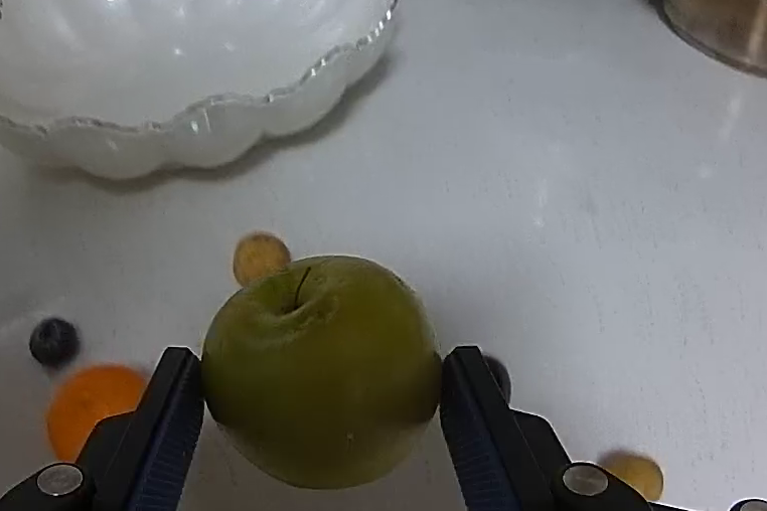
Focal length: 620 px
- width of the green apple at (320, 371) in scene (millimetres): 44
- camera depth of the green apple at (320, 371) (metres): 0.097
